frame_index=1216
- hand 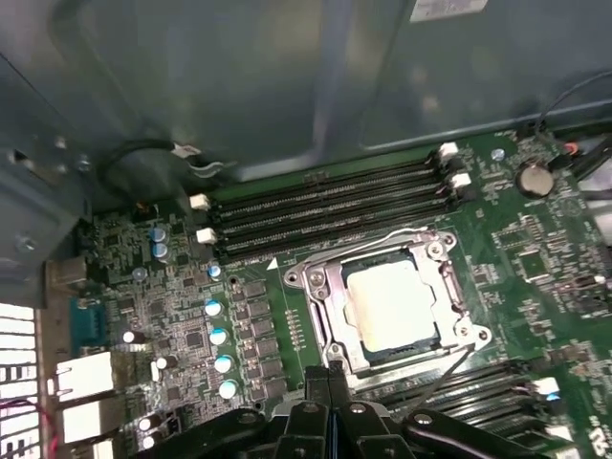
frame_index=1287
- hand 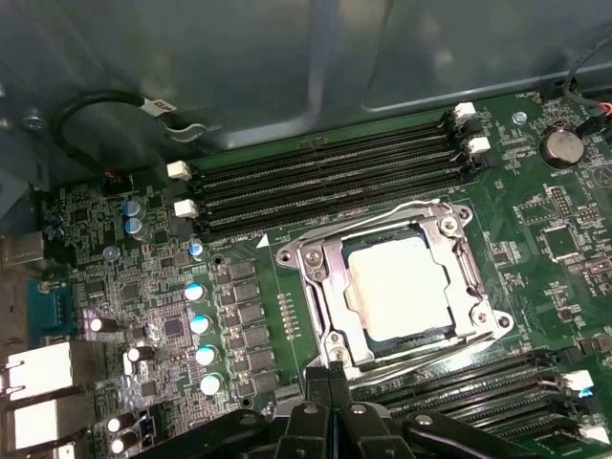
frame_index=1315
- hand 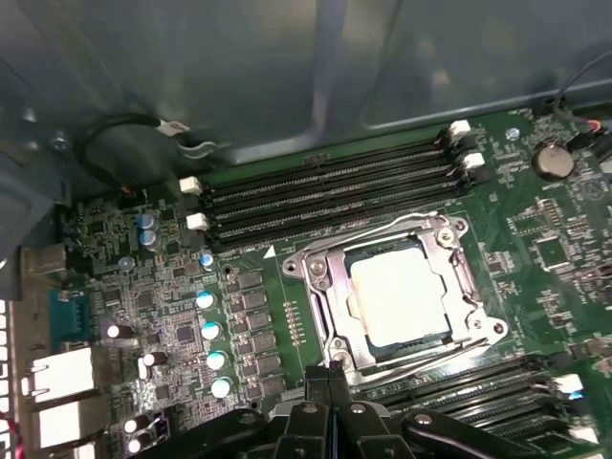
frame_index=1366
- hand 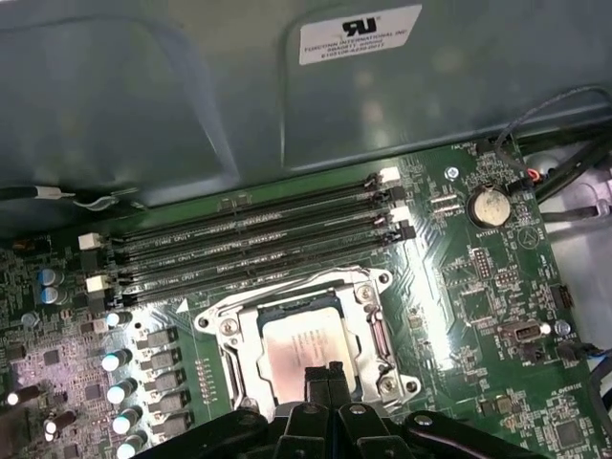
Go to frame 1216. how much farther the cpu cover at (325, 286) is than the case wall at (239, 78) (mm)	57
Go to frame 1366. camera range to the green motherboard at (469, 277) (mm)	201
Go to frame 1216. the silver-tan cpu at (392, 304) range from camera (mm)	202
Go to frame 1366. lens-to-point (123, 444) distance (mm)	172
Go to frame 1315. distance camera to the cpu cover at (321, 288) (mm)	191
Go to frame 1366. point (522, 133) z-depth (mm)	223
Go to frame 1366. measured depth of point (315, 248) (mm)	196
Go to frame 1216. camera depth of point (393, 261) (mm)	213
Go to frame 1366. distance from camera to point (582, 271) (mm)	221
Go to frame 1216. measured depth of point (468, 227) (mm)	226
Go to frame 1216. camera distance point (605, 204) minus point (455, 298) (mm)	47
